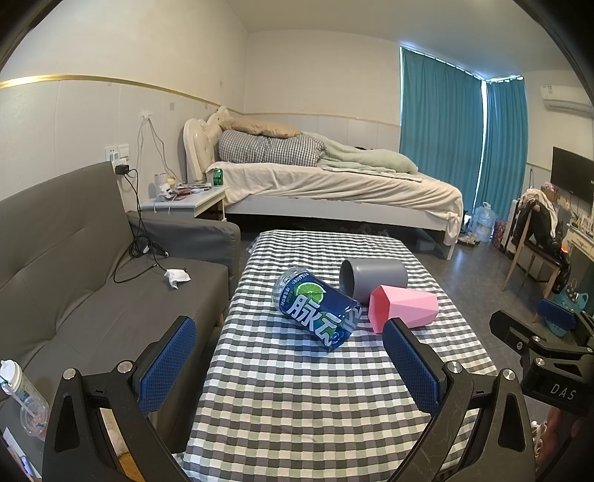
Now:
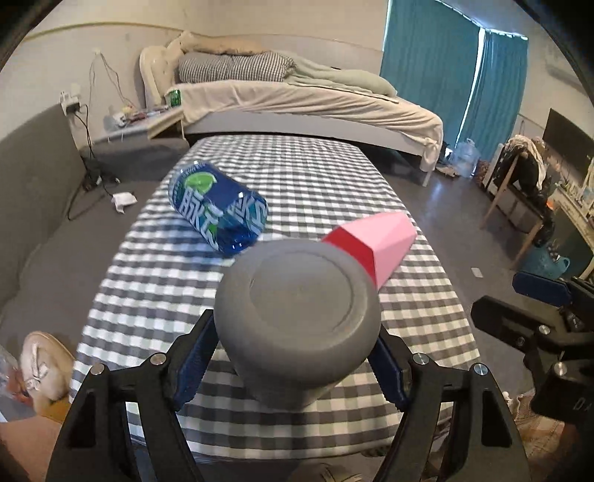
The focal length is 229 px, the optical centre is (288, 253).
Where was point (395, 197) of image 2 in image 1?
[439, 288]
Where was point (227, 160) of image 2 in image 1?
[299, 259]
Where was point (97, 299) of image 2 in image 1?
[211, 384]
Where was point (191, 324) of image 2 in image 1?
[317, 404]
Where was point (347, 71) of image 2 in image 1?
[372, 151]
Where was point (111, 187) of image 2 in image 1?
[160, 259]
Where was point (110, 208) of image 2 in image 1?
[160, 281]
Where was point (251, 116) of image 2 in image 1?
[288, 201]
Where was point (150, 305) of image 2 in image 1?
[274, 391]
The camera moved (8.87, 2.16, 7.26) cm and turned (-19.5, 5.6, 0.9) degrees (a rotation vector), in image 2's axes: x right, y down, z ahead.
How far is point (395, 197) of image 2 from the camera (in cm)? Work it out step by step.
In image 1: (439, 288)
Lens distortion: too large to triangulate
Depth by eye ≈ 34.6 cm
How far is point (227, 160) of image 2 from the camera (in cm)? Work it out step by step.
In image 1: (299, 259)
Lens distortion: too large to triangulate
Depth by eye ≈ 39.0 cm
